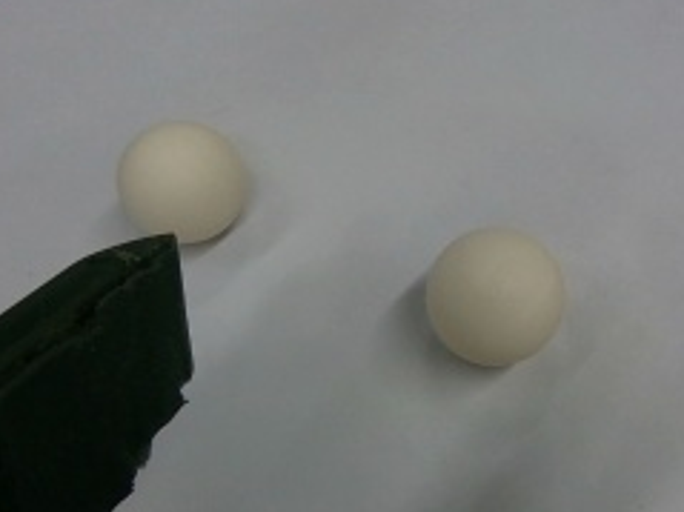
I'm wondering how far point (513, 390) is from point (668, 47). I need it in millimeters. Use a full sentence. A straight line from point (668, 47) to point (513, 390) would be 174 mm long.
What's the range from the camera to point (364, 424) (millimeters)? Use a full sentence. The distance between the camera and point (364, 424) comes out to 184 mm.
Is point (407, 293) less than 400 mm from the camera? Yes
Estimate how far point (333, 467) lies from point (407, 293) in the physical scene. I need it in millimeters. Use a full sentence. The segment joining point (407, 293) and point (333, 467) has a length of 59 mm.
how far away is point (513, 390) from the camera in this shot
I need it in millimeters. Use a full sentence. Measured from the camera, point (513, 390) is 183 mm away.
